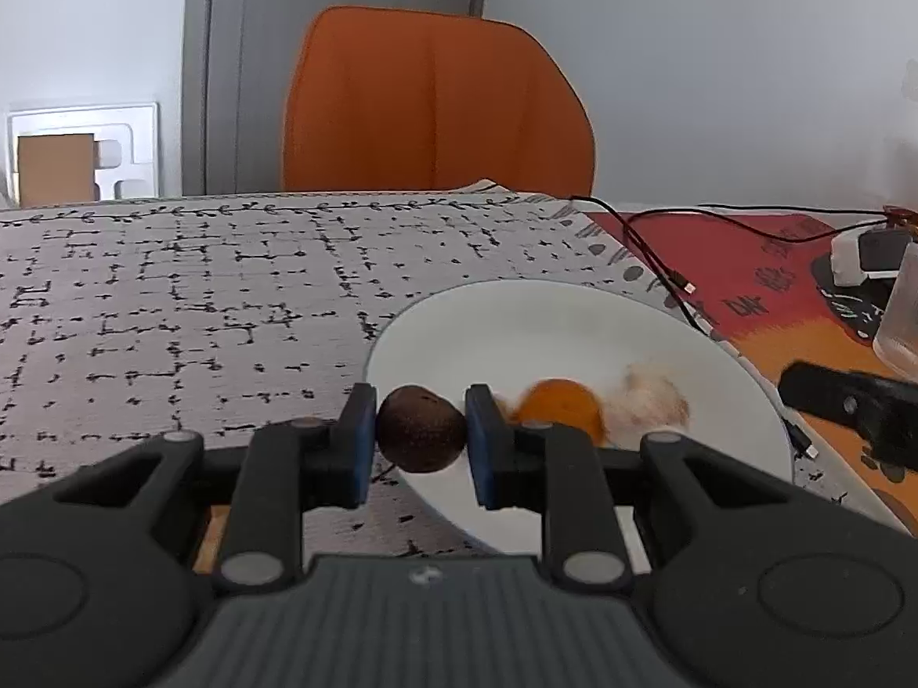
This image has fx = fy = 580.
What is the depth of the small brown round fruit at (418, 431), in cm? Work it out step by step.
True size ≈ 2.1 cm
Edges: (380, 408), (458, 456)
Apparent size = √((458 − 380)² + (456 − 408)²) = 92 px
Distance = focal length × true size / apparent size = 580 × 2.1 / 92 = 13.2 cm
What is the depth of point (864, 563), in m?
0.049
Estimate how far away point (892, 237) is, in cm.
49.0
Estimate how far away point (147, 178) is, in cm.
156.9
